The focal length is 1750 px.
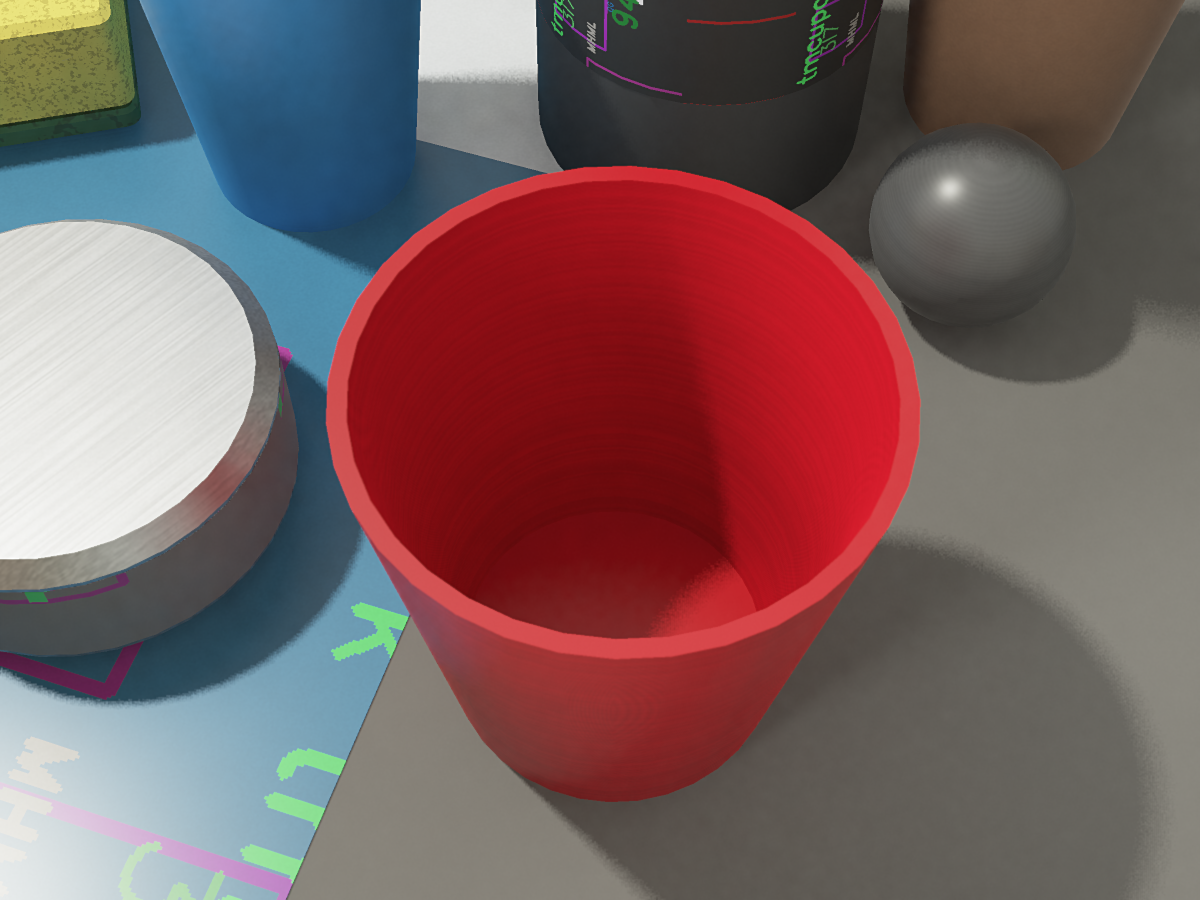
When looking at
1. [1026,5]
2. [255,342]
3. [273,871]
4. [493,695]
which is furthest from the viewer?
[1026,5]

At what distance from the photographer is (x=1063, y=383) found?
374mm

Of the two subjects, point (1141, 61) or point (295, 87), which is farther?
point (1141, 61)

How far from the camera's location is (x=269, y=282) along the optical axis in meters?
0.386

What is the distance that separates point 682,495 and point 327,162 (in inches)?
4.18

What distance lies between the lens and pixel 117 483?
31.7cm

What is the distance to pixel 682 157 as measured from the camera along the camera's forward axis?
1.233ft

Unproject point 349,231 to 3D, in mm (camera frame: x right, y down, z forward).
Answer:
(-56, -49, 394)

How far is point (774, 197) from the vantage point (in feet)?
1.283

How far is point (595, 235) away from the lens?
296 millimetres

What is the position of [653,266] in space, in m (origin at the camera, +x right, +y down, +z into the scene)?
(0.009, -0.032, 0.301)

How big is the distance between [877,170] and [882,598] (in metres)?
0.112

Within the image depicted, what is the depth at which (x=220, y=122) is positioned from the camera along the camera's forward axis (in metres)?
0.363

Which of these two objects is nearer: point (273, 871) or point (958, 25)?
point (273, 871)

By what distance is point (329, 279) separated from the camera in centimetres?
38.7

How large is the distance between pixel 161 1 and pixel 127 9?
0.100 metres

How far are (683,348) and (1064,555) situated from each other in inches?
3.75
